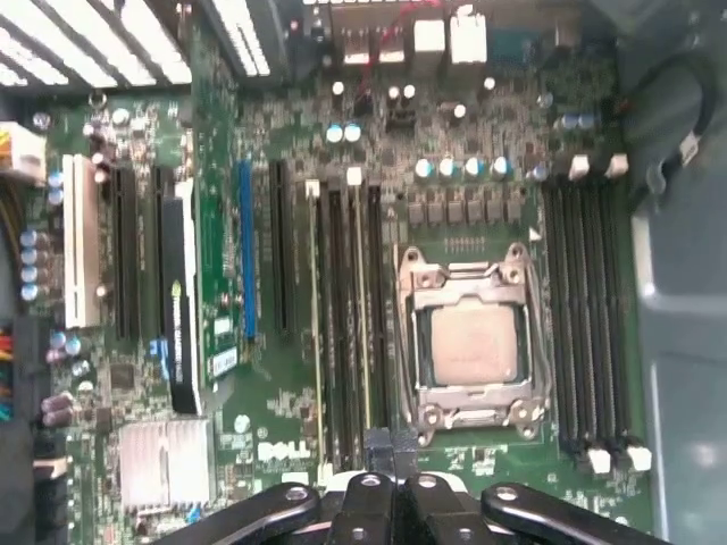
how far the spot at <724, 100> from the CPU socket @ <468, 346>
Reply in plain English. They're about 6 inches apart.
how far the spot at <281, 118> from the spot at <504, 58>
Reply in plain English. They're about 5 inches apart.
how far the spot at <451, 511> from the spot at <159, 307>
Reply in plain English. They're about 7 inches apart.
